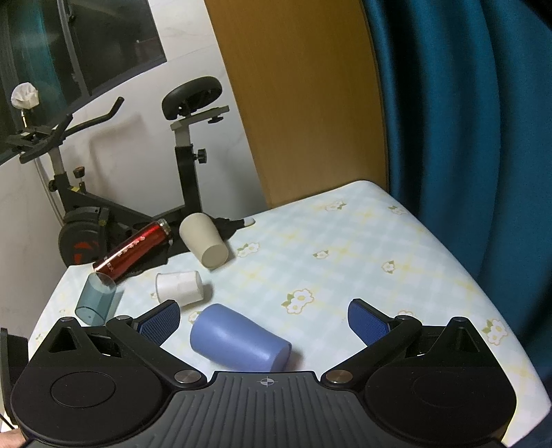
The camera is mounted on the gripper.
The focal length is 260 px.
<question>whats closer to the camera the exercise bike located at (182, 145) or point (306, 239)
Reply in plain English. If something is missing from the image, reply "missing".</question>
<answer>Of point (306, 239) and the exercise bike located at (182, 145), the one nearer the lens is point (306, 239).</answer>
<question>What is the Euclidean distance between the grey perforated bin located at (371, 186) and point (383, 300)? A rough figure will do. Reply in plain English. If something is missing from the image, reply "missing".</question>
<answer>missing</answer>
